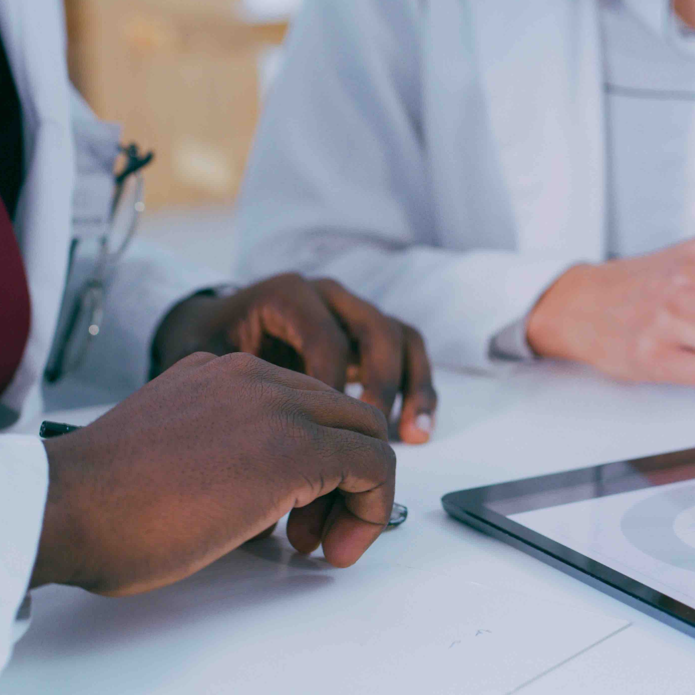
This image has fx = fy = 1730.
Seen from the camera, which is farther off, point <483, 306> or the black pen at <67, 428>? The more distant is point <483, 306>.
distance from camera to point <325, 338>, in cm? Maybe 79.1 centimeters.
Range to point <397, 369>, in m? Its depth is about 0.779 meters.
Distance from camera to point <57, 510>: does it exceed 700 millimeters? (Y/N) N
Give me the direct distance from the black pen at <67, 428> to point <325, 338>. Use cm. That's roughly 19.3 centimeters.
